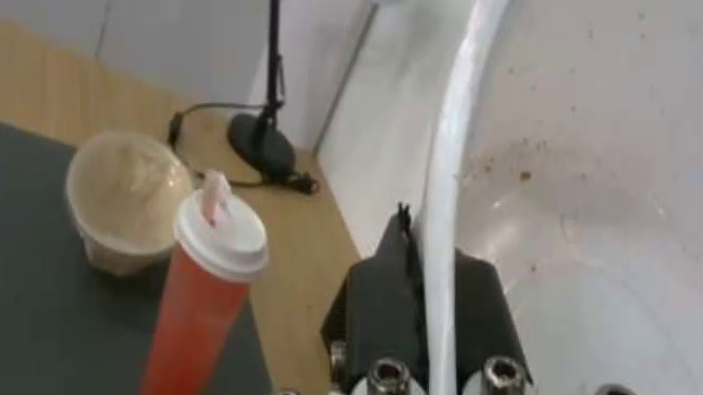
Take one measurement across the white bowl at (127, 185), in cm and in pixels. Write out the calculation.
Physical span ~ 18.1 cm
Edge pixels: (99, 268), (145, 136)
Apparent span = sqrt((145 - 99)**2 + (268 - 136)**2) = 140 px
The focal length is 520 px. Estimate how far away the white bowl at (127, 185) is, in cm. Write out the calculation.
Distance from the camera = focal length * physical span / apparent span = 520 * 18.1 / 140 = 67.2 cm
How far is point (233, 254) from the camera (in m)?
0.465
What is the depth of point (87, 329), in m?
0.582
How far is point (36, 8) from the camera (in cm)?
123.2
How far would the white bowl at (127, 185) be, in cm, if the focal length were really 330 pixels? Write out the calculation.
Distance from the camera = focal length * physical span / apparent span = 330 * 18.1 / 140 = 42.7 cm
